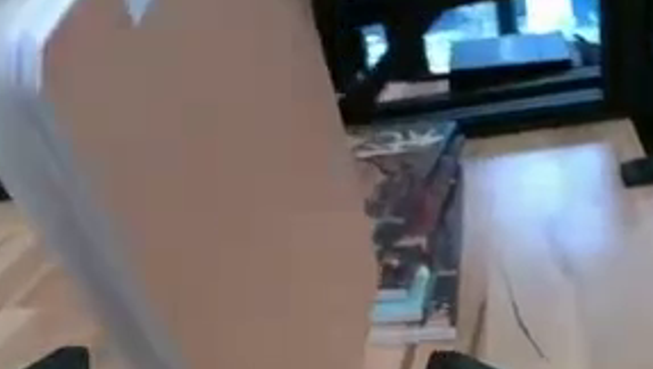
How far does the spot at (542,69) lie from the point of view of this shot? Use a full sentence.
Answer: From the lens, the spot at (542,69) is about 71.9 centimeters away.
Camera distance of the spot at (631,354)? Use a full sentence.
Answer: The picture puts the spot at (631,354) at a depth of 37.9 centimeters.
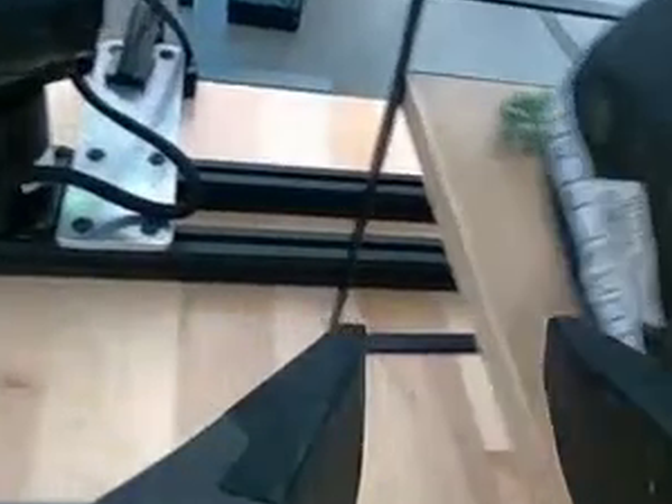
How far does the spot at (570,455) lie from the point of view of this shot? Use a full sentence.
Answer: From the lens, the spot at (570,455) is about 9.2 centimeters away.
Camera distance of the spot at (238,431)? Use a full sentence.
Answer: The picture puts the spot at (238,431) at a depth of 7.1 centimeters.
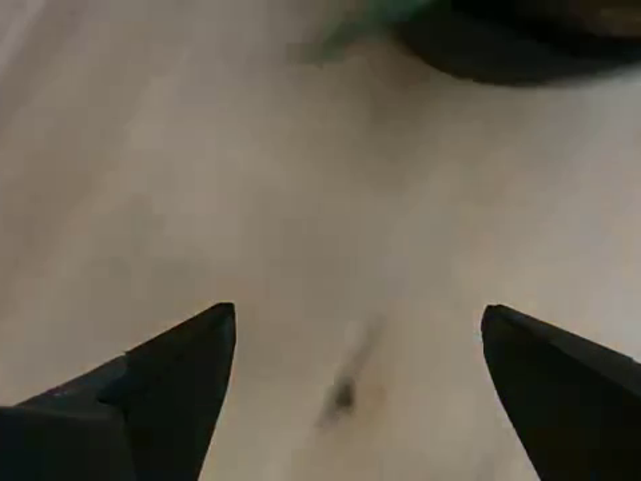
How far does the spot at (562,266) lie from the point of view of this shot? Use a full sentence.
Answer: From the lens, the spot at (562,266) is about 13.8 centimeters away.
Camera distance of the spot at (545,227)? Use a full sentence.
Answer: The picture puts the spot at (545,227) at a depth of 13.8 centimeters.
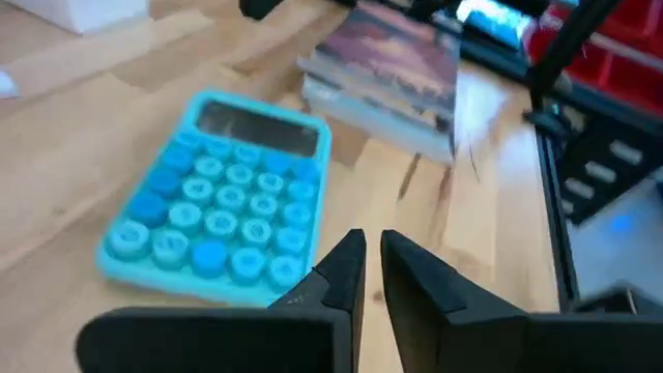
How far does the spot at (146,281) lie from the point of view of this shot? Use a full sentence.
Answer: From the lens, the spot at (146,281) is about 16.5 centimeters away.
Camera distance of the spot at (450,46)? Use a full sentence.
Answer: The picture puts the spot at (450,46) at a depth of 51.1 centimeters.
